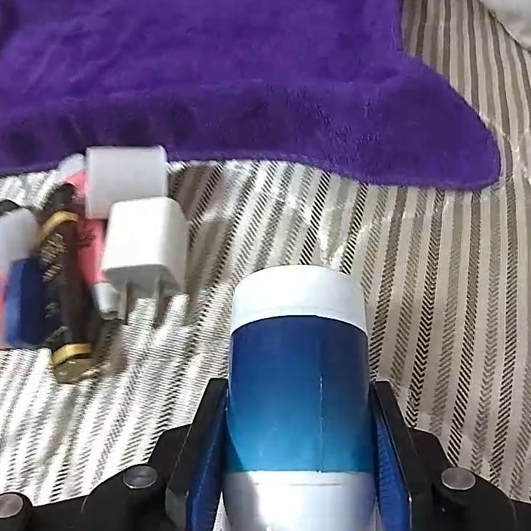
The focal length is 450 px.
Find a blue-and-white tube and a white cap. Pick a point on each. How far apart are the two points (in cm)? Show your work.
Blue-and-white tube: at (300, 448), depth ≈ 8.7 cm
White cap: at (284, 290), depth ≈ 10.7 cm
Offset across the image ≈ 3.2 cm
Depth offset = 10.7 - 8.7 = 2.0 cm
Straight-line distance = √(offset across the image² + depth offset²) = √(3.2² + 2.0²) = 3.8 cm
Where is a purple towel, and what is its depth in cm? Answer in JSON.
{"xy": [255, 43], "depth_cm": 22.9}
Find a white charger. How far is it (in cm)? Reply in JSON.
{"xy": [146, 241], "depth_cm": 14.8}
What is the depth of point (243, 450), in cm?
9.1
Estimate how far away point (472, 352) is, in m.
0.14
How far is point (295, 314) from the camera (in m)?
0.10
